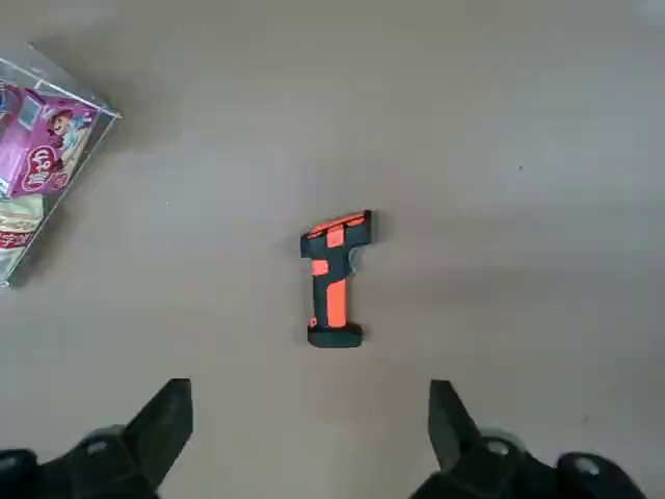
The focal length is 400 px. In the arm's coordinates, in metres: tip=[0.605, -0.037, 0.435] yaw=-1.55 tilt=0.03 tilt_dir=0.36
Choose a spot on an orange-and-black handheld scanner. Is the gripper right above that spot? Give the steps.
Orange-and-black handheld scanner: pixel (328, 243)
Spot straight below the gripper: (335, 262)
Offset right in the picture ≈ -0.009 m
Offset up in the picture ≈ 0.026 m
Picture right, in the arm's axes = (cos(yaw), sin(yaw)) = (cos(-1.55), sin(-1.55)) = (0.021, -1.000)
Picture up, in the arm's axes = (-sin(yaw), cos(yaw)) = (1.000, 0.021)
Move = offset right × picture right + offset up × picture up = -0.009 × (0.021, -1.000) + 0.026 × (1.000, 0.021) = (0.026, 0.010) m
New position = tip + move = (0.605, -0.037) + (0.026, 0.010) = (0.631, -0.027) m
Distance to move = √(0.026² + 0.010²) = 0.028 m
Lined up (within 0.02 m)? 0.028 ≥ 0.02, so no
